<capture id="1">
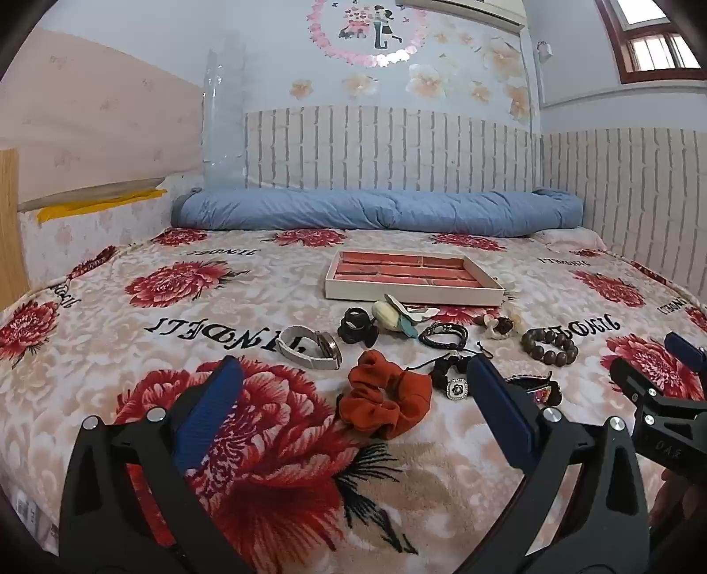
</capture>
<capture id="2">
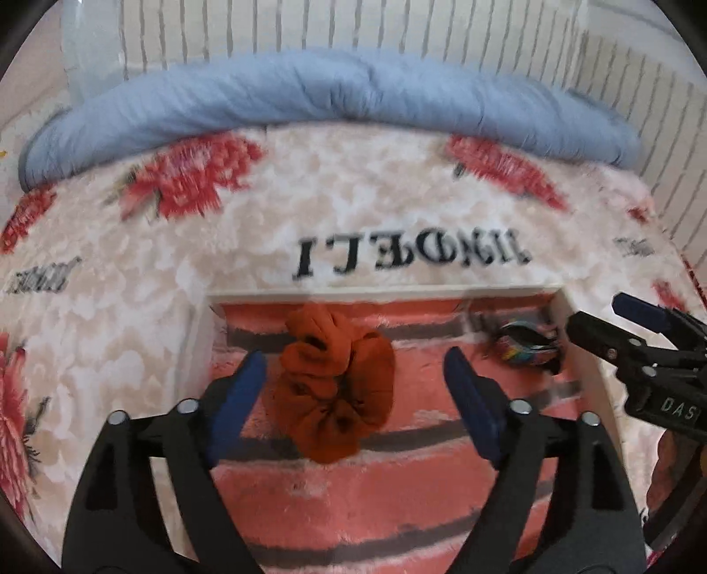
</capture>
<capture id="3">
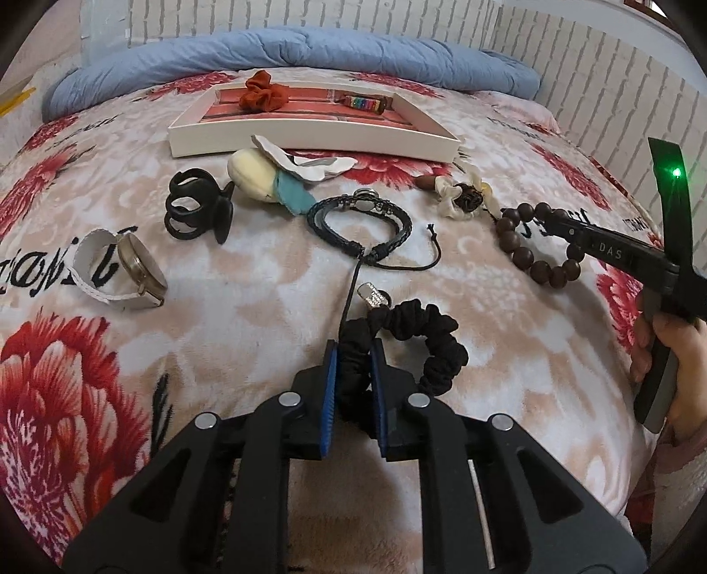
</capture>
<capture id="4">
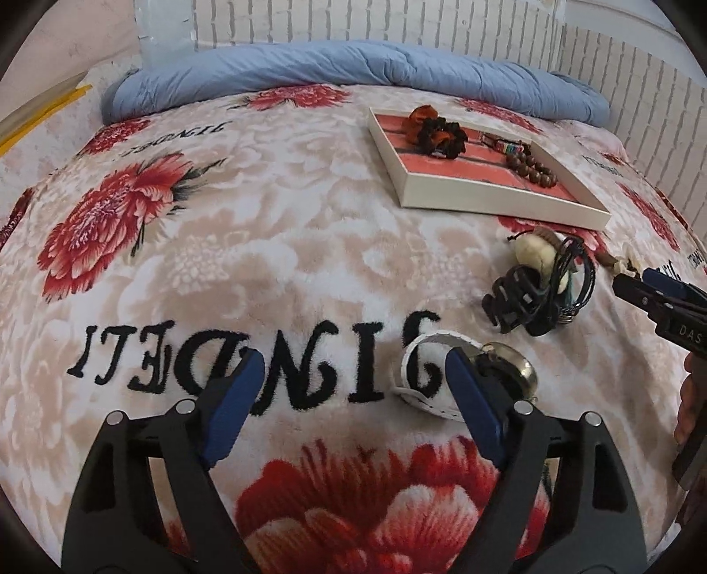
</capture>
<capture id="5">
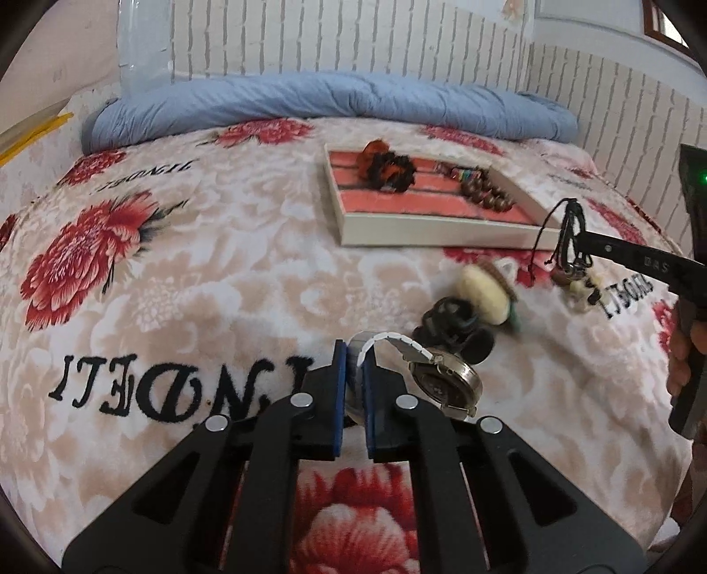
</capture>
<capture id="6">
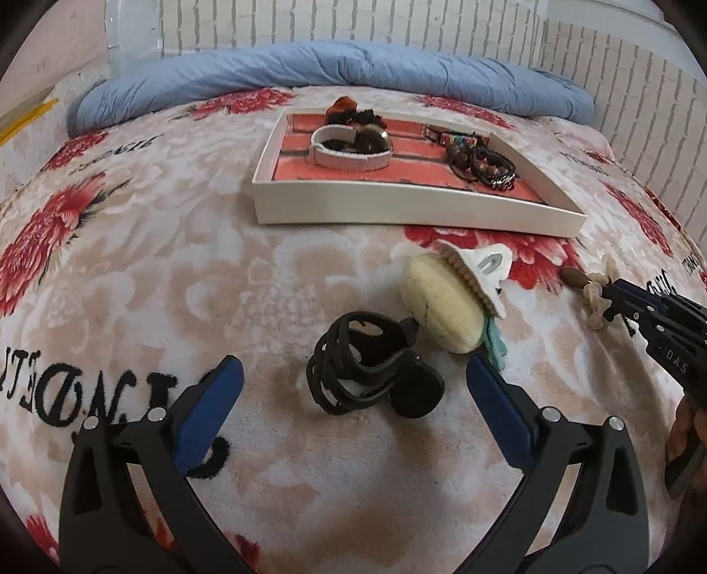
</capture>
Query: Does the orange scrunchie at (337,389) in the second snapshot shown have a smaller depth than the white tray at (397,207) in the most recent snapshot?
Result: yes
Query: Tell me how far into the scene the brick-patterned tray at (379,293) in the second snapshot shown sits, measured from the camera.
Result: 19.8 cm
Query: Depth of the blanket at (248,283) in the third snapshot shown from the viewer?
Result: 14.8 cm
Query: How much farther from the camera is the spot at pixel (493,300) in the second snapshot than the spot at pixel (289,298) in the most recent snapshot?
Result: 6.7 cm
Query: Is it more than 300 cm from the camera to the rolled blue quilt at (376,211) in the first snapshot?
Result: no
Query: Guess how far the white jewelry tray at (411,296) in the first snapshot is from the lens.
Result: 46.0 cm
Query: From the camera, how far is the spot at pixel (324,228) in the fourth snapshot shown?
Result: 21.4 cm
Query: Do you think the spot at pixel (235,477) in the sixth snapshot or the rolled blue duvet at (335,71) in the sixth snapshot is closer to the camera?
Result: the spot at pixel (235,477) in the sixth snapshot
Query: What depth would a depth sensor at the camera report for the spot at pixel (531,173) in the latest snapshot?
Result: 29.1 cm
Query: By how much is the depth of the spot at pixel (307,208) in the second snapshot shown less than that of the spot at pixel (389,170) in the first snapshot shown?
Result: 110.3 cm
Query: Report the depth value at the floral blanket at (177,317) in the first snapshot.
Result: 38.0 cm
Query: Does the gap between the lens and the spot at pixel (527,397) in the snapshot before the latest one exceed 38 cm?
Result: no
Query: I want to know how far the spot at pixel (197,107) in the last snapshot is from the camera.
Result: 48.2 cm
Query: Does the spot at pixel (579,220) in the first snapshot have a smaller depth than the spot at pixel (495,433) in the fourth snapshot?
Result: no
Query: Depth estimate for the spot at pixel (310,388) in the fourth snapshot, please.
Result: 13.4 cm
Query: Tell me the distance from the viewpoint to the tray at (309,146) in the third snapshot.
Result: 25.4 cm
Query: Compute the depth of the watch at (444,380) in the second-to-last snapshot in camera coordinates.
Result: 11.5 cm
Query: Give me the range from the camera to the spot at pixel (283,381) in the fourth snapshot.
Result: 13.6 cm
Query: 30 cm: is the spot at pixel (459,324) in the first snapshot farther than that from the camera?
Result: yes
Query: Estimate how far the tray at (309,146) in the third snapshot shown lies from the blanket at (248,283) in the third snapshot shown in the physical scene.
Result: 17.6 cm
